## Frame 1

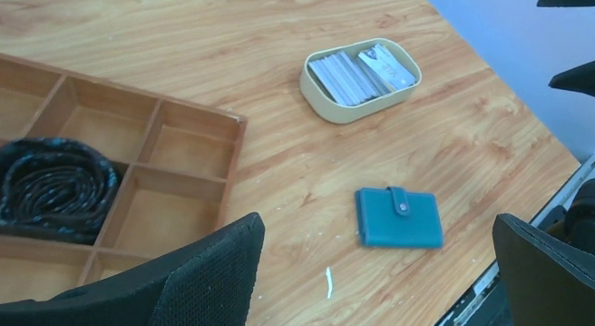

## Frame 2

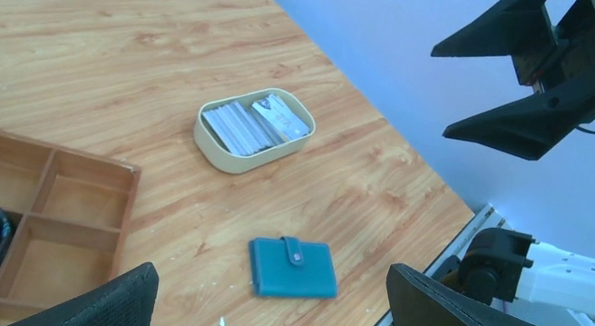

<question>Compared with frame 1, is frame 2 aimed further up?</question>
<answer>yes</answer>
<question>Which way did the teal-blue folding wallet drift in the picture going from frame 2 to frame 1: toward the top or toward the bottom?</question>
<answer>toward the top</answer>
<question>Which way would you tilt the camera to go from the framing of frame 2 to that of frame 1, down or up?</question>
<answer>down</answer>
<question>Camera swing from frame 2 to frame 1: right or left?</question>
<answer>left</answer>
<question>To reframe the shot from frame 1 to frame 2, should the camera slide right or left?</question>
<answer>right</answer>
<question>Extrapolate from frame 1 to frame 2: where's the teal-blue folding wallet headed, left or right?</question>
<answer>left</answer>
